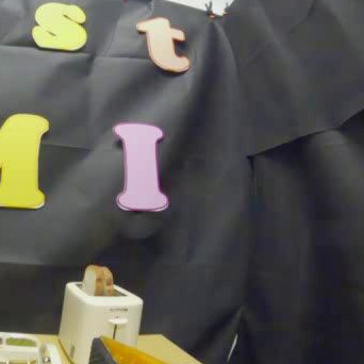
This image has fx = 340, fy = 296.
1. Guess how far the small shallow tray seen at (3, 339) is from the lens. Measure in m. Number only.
0.597
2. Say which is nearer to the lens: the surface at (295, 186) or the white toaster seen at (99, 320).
white toaster seen at (99, 320)
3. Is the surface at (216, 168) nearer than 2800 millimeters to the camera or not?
Yes.
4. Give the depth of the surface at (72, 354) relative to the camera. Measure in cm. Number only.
55.9
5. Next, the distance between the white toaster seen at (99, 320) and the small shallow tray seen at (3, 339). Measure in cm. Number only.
25.5
